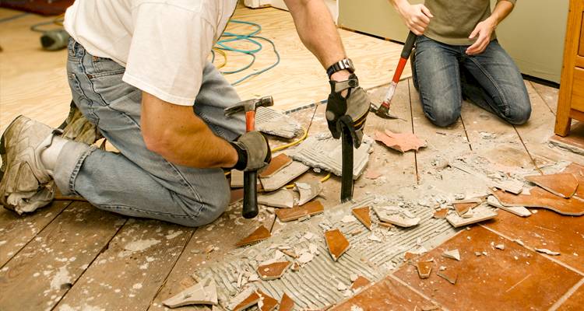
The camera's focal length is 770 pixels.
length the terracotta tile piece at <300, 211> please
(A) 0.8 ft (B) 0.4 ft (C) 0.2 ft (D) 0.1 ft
(B)
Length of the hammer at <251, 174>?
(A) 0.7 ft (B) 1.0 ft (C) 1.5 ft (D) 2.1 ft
(B)
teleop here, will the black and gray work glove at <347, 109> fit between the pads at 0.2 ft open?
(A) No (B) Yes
(A)
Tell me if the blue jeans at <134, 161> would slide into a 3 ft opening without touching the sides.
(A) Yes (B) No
(A)
